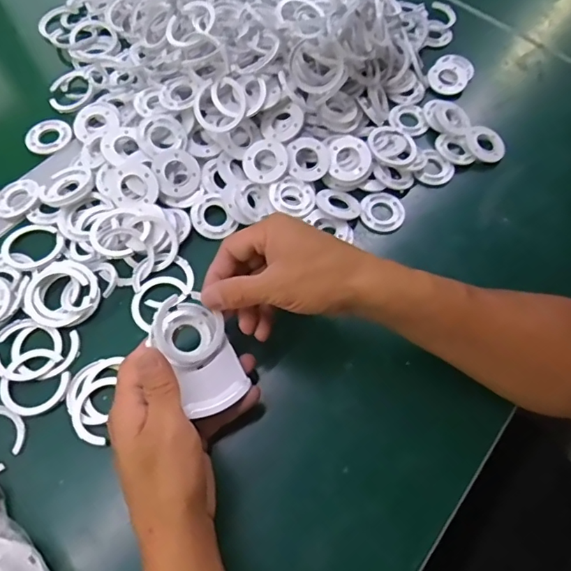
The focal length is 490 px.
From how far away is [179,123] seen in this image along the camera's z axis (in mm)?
465

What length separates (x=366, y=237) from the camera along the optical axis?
462 millimetres

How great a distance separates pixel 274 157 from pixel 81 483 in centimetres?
31.8

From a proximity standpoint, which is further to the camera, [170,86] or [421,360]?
[170,86]

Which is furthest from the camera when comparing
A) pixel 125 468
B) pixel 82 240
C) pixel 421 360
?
pixel 82 240

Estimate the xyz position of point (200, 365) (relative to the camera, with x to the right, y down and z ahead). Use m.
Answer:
(-0.062, 0.059, 0.367)

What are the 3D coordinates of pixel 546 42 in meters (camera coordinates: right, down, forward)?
(0.321, -0.298, 0.574)

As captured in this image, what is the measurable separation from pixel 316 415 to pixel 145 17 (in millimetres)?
437

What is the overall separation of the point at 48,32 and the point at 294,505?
58.0 centimetres

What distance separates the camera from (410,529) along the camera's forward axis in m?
0.355

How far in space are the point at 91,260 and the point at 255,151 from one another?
17.9 centimetres

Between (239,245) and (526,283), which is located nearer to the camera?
(239,245)

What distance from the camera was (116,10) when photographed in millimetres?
546

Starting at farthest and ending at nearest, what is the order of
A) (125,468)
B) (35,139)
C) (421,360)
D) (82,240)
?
(35,139)
(82,240)
(421,360)
(125,468)

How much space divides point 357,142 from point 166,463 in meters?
0.328

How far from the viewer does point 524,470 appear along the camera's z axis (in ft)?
1.619

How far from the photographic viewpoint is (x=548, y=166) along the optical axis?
0.520 meters

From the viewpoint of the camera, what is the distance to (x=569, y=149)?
55.2 centimetres

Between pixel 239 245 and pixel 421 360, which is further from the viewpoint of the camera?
pixel 421 360

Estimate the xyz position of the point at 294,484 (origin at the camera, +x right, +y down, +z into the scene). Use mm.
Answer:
(7, 147, 364)

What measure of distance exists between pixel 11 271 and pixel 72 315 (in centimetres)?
7.1

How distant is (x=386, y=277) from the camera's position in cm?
33.2

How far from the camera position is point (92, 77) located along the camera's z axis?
0.523m
